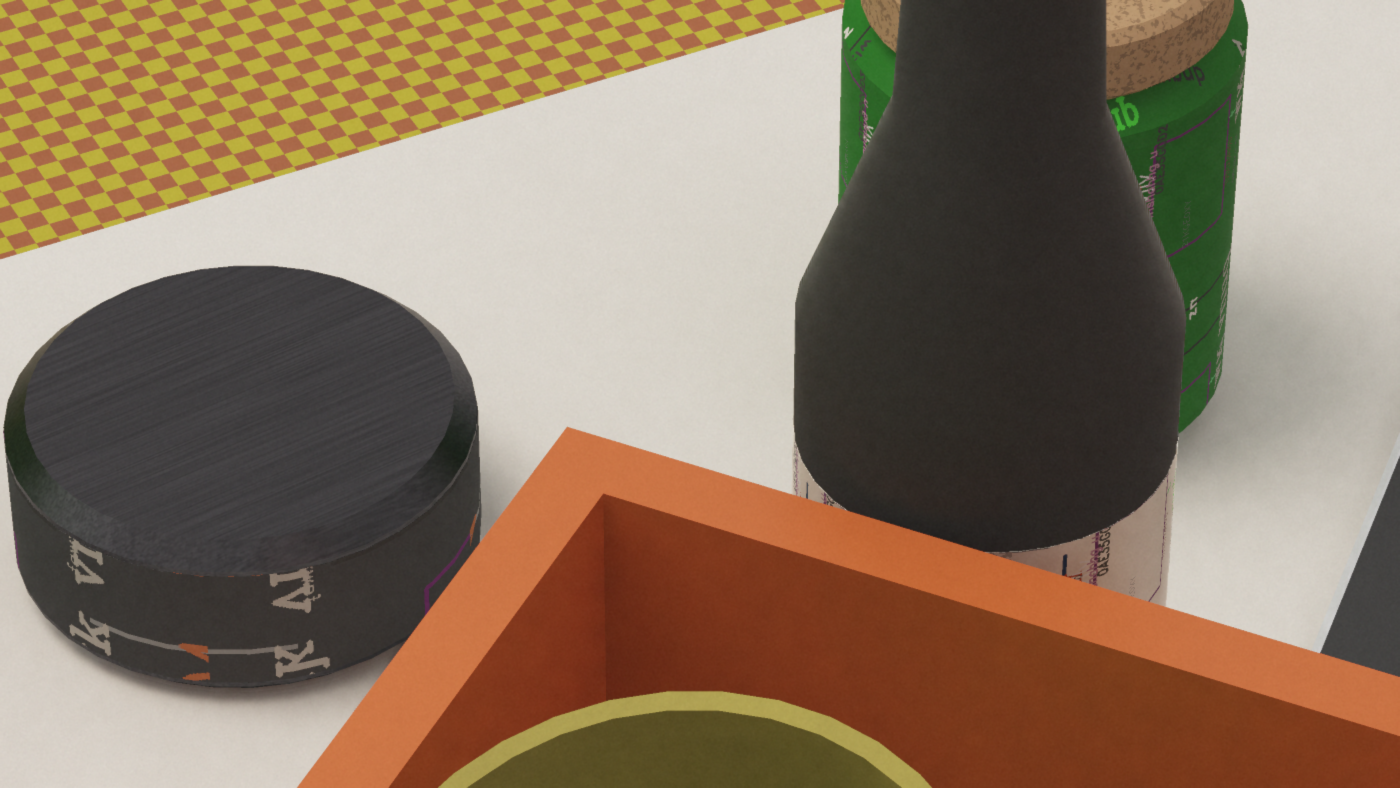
the surface at (778, 484) observed depth: 104.5 cm
which farther the surface at (1346, 776) or the can near (243, 475): The can near (243, 475)
distance camera to the surface at (591, 220): 110.6 cm
dist the can near (243, 475) to the surface at (1150, 315): 20.8 cm
